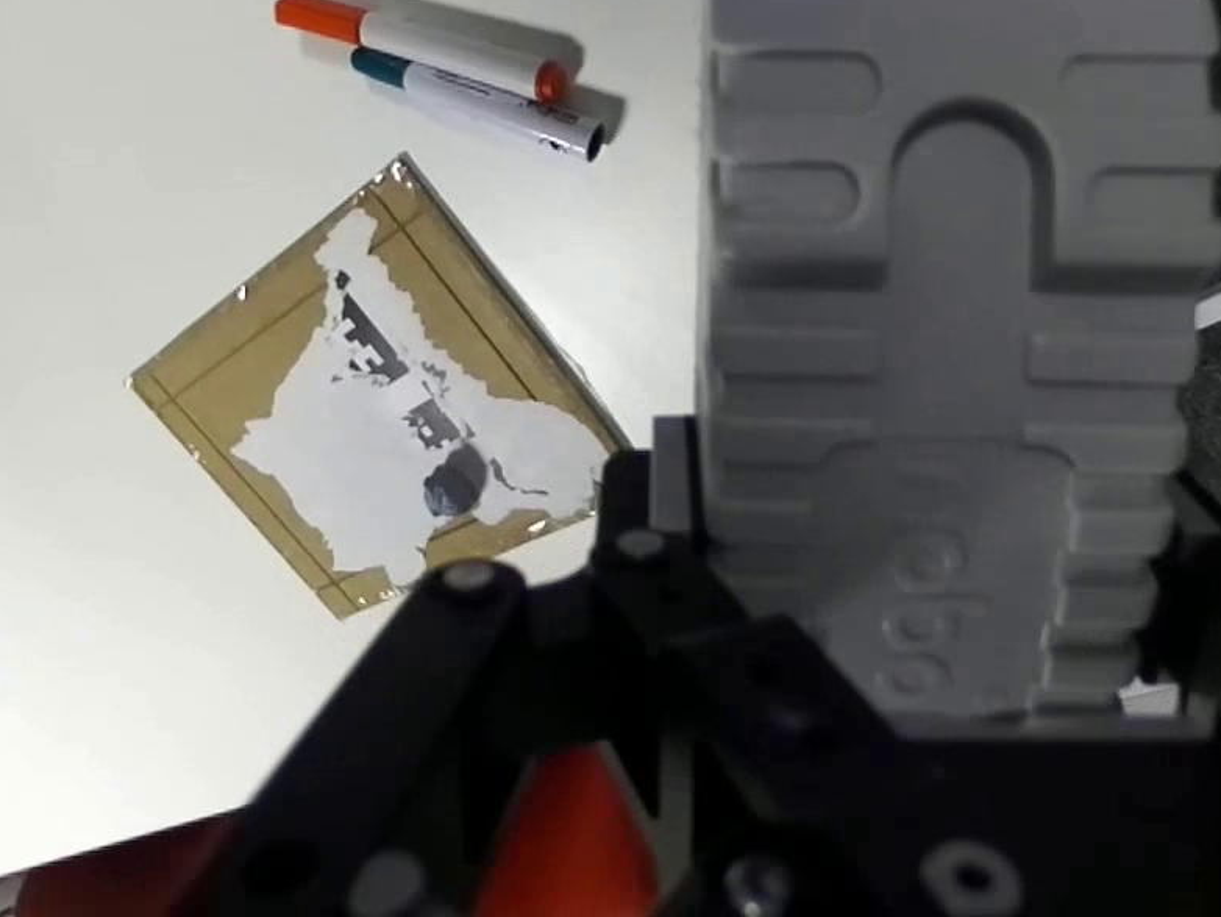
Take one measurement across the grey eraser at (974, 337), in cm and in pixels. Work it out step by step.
True size ≈ 5.6 cm
Opposite edges: (698, 332), (1196, 342)
Apparent size = √((1196 - 698)² + (342 - 332)²) = 498 px
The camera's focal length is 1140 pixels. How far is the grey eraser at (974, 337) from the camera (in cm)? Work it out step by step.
Distance = focal length × true size / apparent size = 1140 × 5.6 / 498 = 12.8 cm
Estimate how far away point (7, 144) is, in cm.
60.1
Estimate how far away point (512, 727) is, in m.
0.114
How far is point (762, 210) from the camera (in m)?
0.125
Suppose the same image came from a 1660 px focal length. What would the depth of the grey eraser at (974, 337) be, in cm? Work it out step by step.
Distance = focal length × true size / apparent size = 1660 × 5.6 / 498 = 18.7 cm
